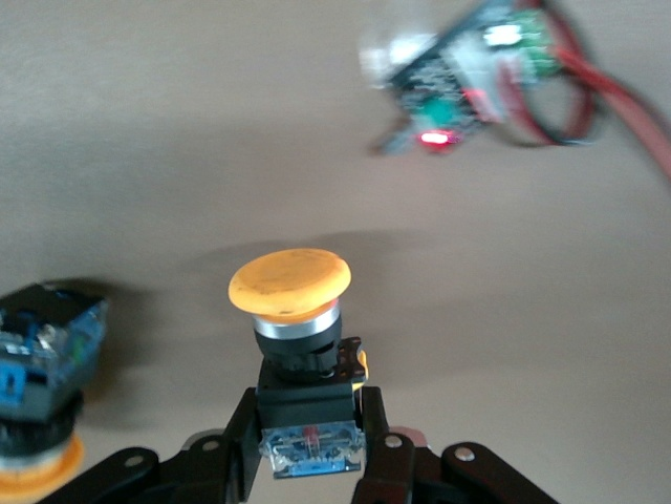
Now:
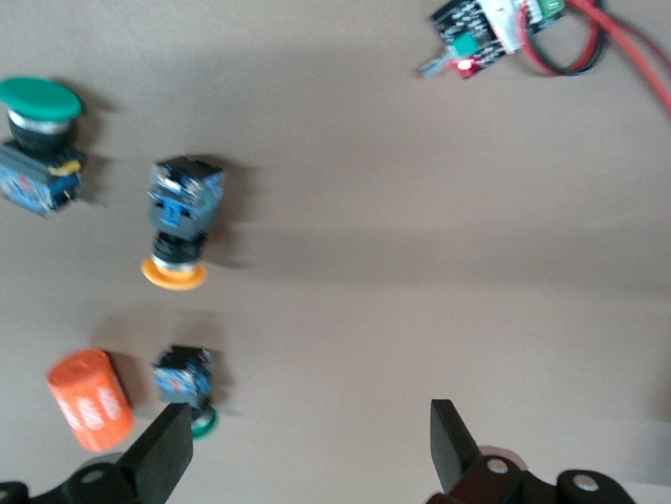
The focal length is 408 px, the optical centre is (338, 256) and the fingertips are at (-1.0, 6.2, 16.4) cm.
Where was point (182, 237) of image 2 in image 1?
[33, 418]
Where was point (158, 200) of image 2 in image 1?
out of view
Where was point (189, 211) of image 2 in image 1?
[43, 375]
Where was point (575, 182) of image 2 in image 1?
[578, 268]
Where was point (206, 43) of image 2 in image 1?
[62, 123]
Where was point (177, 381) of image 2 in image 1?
out of view
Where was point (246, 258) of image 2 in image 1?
[149, 416]
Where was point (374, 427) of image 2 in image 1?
out of view
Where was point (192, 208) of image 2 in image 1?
[48, 371]
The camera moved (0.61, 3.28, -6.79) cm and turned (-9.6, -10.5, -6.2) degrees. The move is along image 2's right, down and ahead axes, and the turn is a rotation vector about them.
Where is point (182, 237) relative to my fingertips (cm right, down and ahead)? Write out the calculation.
In image 1: (33, 418)
Lens distortion: small
Without the rotation = (33, 418) rotated by (9.6, 10.5, 6.2) degrees = (136, 306)
Disparity in y = 306 - 237 = 69 px
Pixels from centre = 306 - 256 = 50 px
Depth = (focal length · move down - pixels from centre · move ahead) / disparity = (408 · 3.28 - 50 · (-6.79)) / 69 = (1338.24 - (-339.5)) / 69 = 1677.74 / 69 = 24.3 cm
Right of the camera = (x - centre x) · depth / focal length = (182 - 338) · 24.3 / 408 = -9.3 cm
Down from the camera = (y - centre y) · depth / focal length = (237 - 256) · 24.3 / 408 = -1.1 cm
From the fingertips = (right, down, depth) - fingertips = (-9.3, -1.1, 24.3) - (-1.0, 6.2, 16.4) = (-8.3, -7.3, 7.9) cm
Would the fingertips close on that exact spot? no
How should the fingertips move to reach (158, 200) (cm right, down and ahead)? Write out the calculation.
In image 1: out of view, so can't triangulate
Depth ≈ 23.9 cm
Right of the camera = (x - centre x) · depth / focal length = (158 - 338) · 23.9 / 408 = -10.5 cm
Down from the camera = (y - centre y) · depth / focal length = (200 - 256) · 23.9 / 408 = -3.3 cm
From the fingertips = (right, down, depth) - fingertips = (-10.5, -3.3, 23.9) - (-1.0, 6.2, 16.4) = (-9.5, -9.5, 7.5) cm
Would the fingertips close on that exact spot? no
